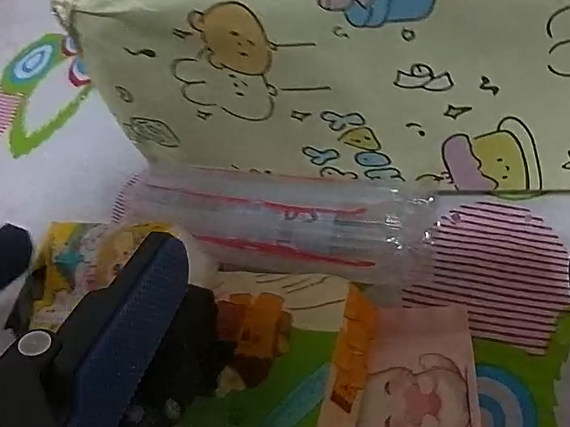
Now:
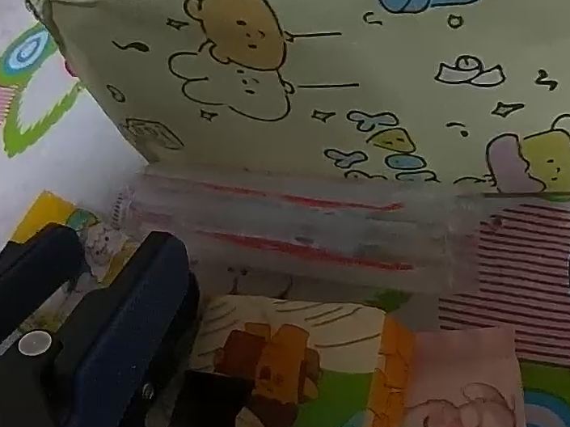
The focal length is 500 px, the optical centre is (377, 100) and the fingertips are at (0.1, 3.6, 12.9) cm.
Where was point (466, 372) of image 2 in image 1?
[423, 344]
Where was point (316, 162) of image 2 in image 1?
[295, 159]
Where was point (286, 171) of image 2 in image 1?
[269, 167]
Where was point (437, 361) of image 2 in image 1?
[397, 334]
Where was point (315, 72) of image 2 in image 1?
[294, 77]
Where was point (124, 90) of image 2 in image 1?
[132, 91]
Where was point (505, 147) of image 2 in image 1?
[458, 146]
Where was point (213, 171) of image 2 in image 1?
[206, 167]
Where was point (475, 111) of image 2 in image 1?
[430, 112]
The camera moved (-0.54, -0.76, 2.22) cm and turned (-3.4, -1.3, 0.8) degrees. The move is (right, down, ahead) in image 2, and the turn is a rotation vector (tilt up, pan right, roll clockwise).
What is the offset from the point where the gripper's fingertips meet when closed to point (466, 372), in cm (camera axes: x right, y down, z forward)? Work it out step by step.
Match in image 1: (423, 344)
Lens distortion: too large to triangulate
Depth ≈ 11.4 cm
Right of the camera ≈ 2.3 cm
Down from the camera ≈ 7.0 cm
Offset = (right, down, depth) - fingertips = (2.3, 7.0, 11.4) - (0.1, 3.6, 12.9) = (2.2, 3.4, -1.5) cm
Would the fingertips close on that exact spot? no
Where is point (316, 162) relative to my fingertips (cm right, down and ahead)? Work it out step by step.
Match in image 1: (295, 159)
Lens distortion: small
With the camera's turn undone = (295, 159) rotated by (3.4, 1.3, -0.8) degrees = (308, 130)
Parallax in y = 130 - 162 = -32 px
Pixels from centre = 130 - 100 = 30 px
Depth = (focal length * move down - pixels from centre * move ahead) / parallax = (500 * (-0.76) - 30 * 2.22) / (-32) = (-380 - 66.6) / (-32) = -446.6 / (-32) = 14.0 cm
Right of the camera = (x - centre x) * depth / focal length = (316 - 377) * 14.0 / 500 = -1.7 cm
Down from the camera = (y - centre y) * depth / focal length = (162 - 100) * 14.0 / 500 = 1.7 cm
Offset = (right, down, depth) - fingertips = (-1.7, 1.7, 14.0) - (0.1, 3.6, 12.9) = (-1.8, -1.9, 1.1) cm
Would the fingertips close on that exact spot? no
